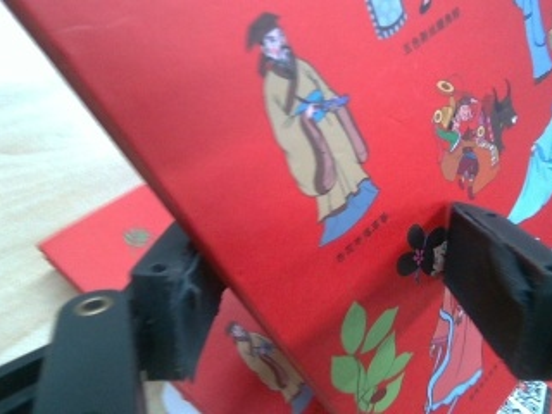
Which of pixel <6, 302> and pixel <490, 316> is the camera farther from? pixel <6, 302>
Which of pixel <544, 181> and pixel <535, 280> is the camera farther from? pixel <544, 181>
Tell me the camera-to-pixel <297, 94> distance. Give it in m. roughly 0.070 m
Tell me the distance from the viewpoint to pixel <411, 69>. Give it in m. roughly 0.084 m
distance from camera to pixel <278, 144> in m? roughly 0.069 m
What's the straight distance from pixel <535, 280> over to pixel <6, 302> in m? roughly 0.198 m
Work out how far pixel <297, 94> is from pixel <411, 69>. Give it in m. roughly 0.032 m
